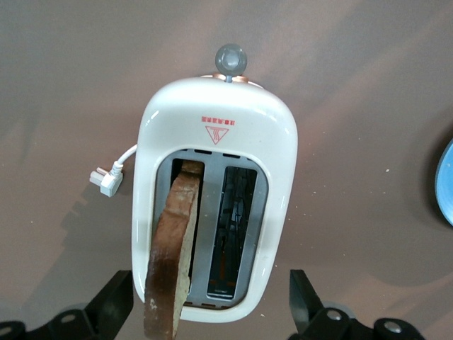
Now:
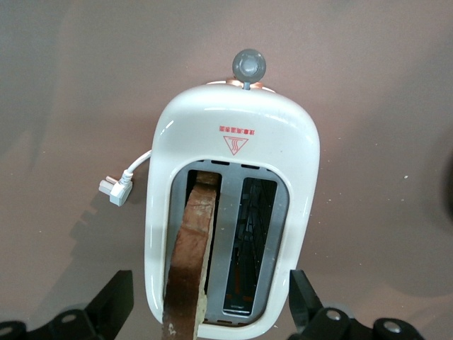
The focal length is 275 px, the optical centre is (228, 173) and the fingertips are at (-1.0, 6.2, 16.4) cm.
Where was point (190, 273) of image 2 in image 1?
[171, 251]
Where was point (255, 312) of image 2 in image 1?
[238, 295]
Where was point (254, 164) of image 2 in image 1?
[235, 153]
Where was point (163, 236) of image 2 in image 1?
[149, 221]
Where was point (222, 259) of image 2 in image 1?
[206, 244]
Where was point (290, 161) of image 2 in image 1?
[269, 150]
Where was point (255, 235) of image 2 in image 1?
[241, 225]
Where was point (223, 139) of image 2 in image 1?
[205, 129]
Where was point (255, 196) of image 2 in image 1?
[242, 187]
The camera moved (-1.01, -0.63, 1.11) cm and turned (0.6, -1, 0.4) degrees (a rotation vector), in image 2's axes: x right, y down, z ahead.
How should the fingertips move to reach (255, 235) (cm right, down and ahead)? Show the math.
Same point in image 1: (241, 225)
Lens distortion: small
Without the rotation = (241, 225) rotated by (-0.6, 1, -0.4) degrees = (246, 228)
Parallax in x = 246 - 255 = -9 px, too small to triangulate
Depth by eye ~ 23.7 cm
Right of the camera = (x - centre x) * depth / focal length = (255 - 228) * 23.7 / 275 = 2.3 cm
Down from the camera = (y - centre y) * depth / focal length = (235 - 173) * 23.7 / 275 = 5.3 cm
Offset = (right, down, depth) - fingertips = (2.3, 5.3, 23.7) - (-1.0, 6.2, 16.4) = (3.3, -0.9, 7.3) cm
If I closed now, would that point be between the fingertips? no
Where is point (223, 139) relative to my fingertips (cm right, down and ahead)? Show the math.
Same point in image 1: (205, 129)
Lens distortion: small
Without the rotation = (205, 129) rotated by (-0.6, 1, -0.4) degrees = (210, 132)
Parallax in x = 210 - 223 = -13 px
Pixels from centre = 210 - 228 = -18 px
Depth = (focal length * move right - pixels from centre * move ahead) / parallax = (275 * (-1.01) - (-18) * 1.11) / (-13) = (-277.75 - (-19.98)) / (-13) = -257.77 / (-13) = 19.8 cm
Right of the camera = (x - centre x) * depth / focal length = (223 - 228) * 19.8 / 275 = -0.4 cm
Down from the camera = (y - centre y) * depth / focal length = (139 - 173) * 19.8 / 275 = -2.4 cm
Offset = (right, down, depth) - fingertips = (-0.4, -2.4, 19.8) - (-1.0, 6.2, 16.4) = (0.6, -8.6, 3.4) cm
If I closed now, would that point be between the fingertips? no
